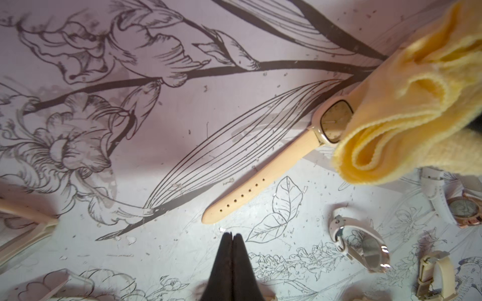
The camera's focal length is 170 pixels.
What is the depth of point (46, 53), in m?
0.098
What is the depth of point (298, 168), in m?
0.145
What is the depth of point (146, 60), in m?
0.107
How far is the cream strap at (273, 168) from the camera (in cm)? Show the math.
True size ≈ 11.5 cm
Opposite edges: (204, 223), (316, 135)
Size in the image = √((316 − 204)² + (223 − 135)²) = 142 px
Depth = focal length × true size / size in the image = 170 × 11.5 / 142 = 13.8 cm
